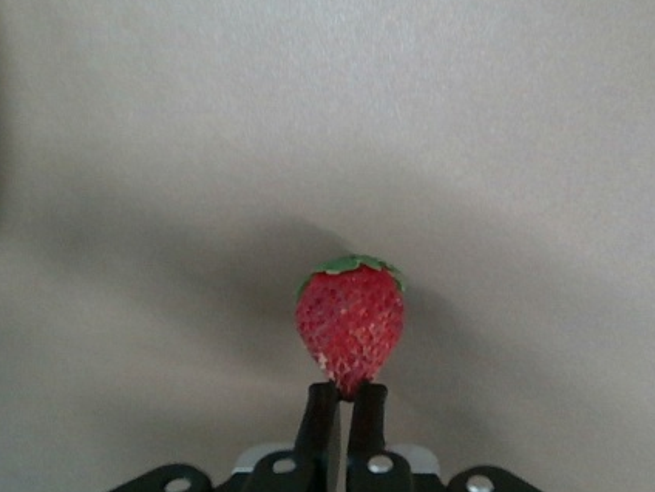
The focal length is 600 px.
Q: Before I do anything, I need to know how wide the red strawberry at column 349, row 304 is. In centimeters, please. Digits only.
A: 3.2
Q: What's the depth of the red strawberry at column 349, row 304 in this frame? In centimeters, please. Digits only.
A: 15.0
